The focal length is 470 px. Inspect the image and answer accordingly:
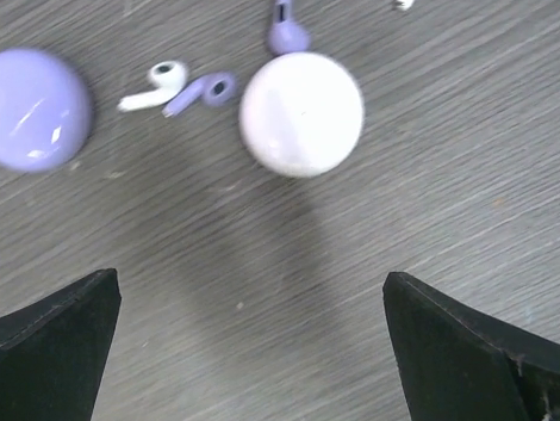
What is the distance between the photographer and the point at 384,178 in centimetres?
20.7

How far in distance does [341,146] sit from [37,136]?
0.121 m

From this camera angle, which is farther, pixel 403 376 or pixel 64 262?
pixel 64 262

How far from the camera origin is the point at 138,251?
8.15 inches

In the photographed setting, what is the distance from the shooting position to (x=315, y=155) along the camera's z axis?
18.8 cm

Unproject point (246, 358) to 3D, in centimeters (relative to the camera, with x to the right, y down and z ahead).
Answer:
(-1.6, 6.8, 21.3)

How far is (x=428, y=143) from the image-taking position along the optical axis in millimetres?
206

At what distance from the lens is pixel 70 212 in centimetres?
20.5

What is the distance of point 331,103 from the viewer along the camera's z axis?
0.184m

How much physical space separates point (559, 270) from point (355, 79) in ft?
0.408

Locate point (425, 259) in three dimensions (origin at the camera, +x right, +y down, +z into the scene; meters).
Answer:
(0.065, 0.022, 0.211)

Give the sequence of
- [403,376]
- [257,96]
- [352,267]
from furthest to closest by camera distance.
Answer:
[352,267]
[257,96]
[403,376]

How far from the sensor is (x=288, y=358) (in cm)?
21.4

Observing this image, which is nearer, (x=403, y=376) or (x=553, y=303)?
(x=403, y=376)

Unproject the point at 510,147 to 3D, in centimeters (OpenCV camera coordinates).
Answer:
(10.0, -2.7, 20.7)

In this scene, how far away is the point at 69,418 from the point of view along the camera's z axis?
10.8cm

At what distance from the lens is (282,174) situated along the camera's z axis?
206mm

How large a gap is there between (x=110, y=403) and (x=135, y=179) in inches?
4.19

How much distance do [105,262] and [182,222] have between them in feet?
0.132

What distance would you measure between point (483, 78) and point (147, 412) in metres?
0.212

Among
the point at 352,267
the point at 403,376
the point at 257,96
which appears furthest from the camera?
the point at 352,267

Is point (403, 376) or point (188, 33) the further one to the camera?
point (188, 33)
